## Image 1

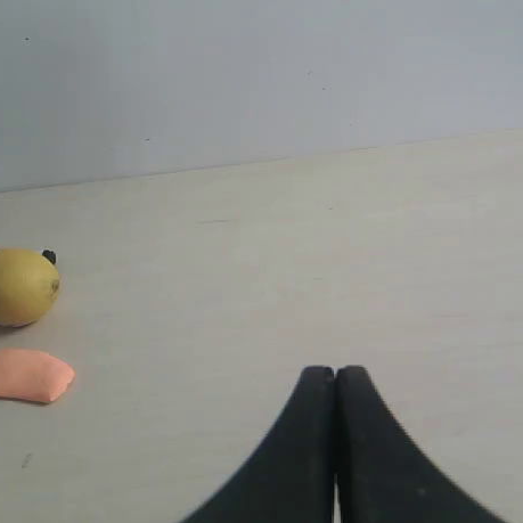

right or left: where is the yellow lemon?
left
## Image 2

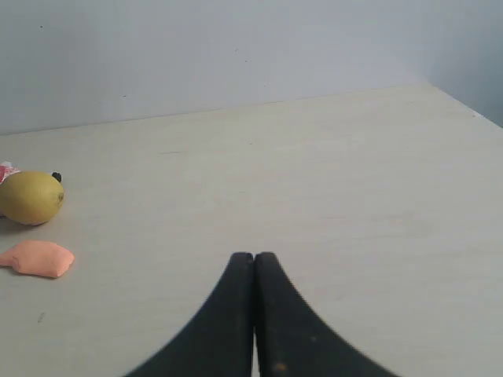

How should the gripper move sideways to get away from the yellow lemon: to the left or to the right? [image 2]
right
